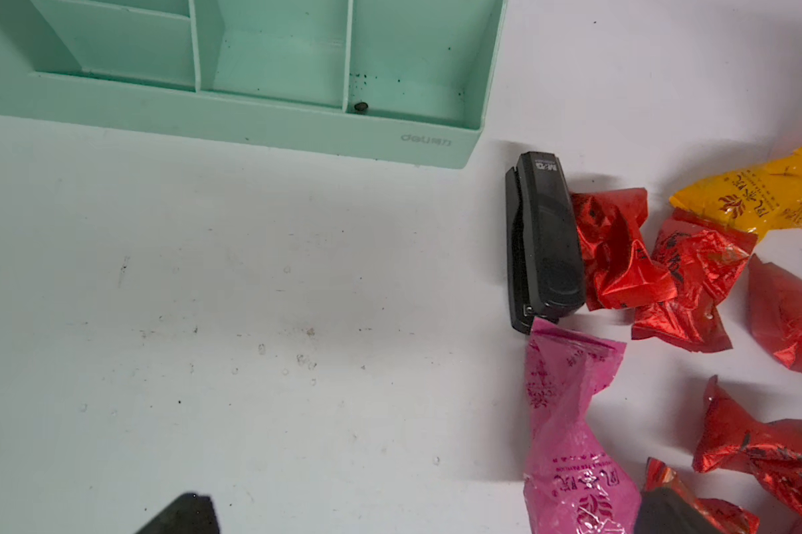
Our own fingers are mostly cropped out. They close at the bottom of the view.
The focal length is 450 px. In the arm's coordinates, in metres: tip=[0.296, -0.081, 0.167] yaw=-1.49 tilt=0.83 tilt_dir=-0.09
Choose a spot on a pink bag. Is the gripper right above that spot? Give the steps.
Pink bag: pixel (568, 451)
Going straight down, the gripper lands at: (379, 462)
Error right in the picture ≈ 0.083 m
Error up in the picture ≈ 0.006 m
Picture right, in the arm's axes = (cos(yaw), sin(yaw)) = (cos(-1.49), sin(-1.49)) = (0.081, -0.997)
Picture up, in the arm's axes = (-sin(yaw), cos(yaw)) = (0.997, 0.081)
Move = error right × picture right + error up × picture up = 0.083 × (0.081, -0.997) + 0.006 × (0.997, 0.081) = (0.013, -0.082) m
New position = tip + move = (0.296, -0.081) + (0.013, -0.082) = (0.309, -0.163) m
Distance to move = √(0.013² + (-0.082)²) = 0.083 m
Lined up (within 0.02 m)? 0.083 ≥ 0.02, so no
